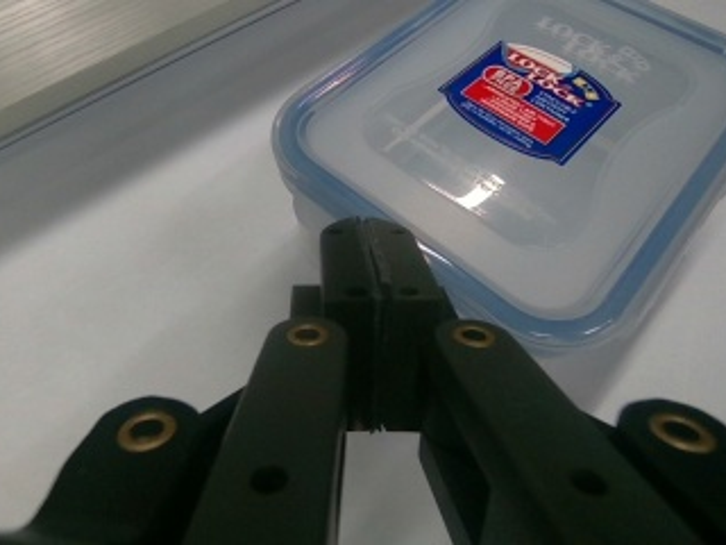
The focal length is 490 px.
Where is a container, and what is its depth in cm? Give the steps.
Pixel: (541, 126)
Opposite edges: (369, 47), (693, 230)
Size in pixels = √((693 - 369)² + (230 - 47)²) = 372 px
Actual size ≈ 9.1 cm
Distance = focal length · actual size / size in pixels = 490 · 9.1 / 372 = 12.0 cm
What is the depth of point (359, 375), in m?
0.086
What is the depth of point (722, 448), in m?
0.058
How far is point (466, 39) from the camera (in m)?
0.137
